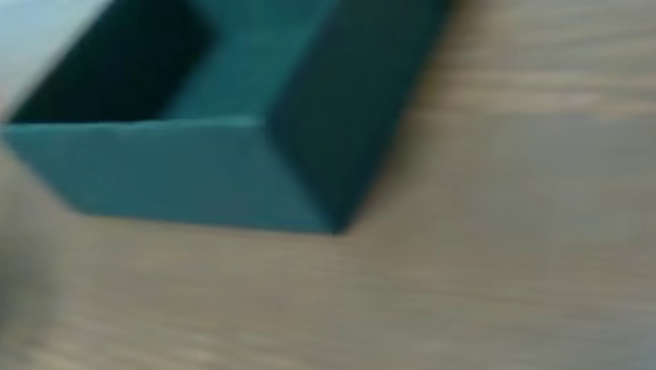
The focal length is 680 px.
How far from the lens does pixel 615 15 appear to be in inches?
13.75

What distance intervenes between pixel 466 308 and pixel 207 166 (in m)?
0.13

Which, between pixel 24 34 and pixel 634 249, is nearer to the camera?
pixel 634 249

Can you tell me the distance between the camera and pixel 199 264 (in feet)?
1.15

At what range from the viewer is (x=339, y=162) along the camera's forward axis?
1.044 ft

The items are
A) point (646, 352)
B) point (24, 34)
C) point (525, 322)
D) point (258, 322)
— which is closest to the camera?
point (646, 352)

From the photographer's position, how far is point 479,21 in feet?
1.29

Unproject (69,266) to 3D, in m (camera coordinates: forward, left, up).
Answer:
(0.399, 0.153, -0.049)

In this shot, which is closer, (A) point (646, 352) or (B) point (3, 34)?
(A) point (646, 352)

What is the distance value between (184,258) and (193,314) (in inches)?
1.64

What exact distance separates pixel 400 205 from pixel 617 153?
9.7 centimetres

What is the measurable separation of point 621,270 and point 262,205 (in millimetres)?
160

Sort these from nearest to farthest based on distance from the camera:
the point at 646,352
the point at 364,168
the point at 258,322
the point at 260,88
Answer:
the point at 646,352
the point at 258,322
the point at 364,168
the point at 260,88

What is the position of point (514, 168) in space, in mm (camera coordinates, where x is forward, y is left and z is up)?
(306, -84, 7)

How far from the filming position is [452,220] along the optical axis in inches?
11.82

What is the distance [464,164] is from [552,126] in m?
0.04

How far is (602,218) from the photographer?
0.880 feet

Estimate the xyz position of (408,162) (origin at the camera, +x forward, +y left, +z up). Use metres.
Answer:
(0.338, -0.040, 0.011)

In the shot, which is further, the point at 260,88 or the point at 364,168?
the point at 260,88

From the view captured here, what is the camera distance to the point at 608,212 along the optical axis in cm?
27.0

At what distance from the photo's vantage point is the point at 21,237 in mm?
444

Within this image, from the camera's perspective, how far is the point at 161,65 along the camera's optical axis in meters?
0.48

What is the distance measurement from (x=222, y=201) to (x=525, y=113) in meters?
0.15
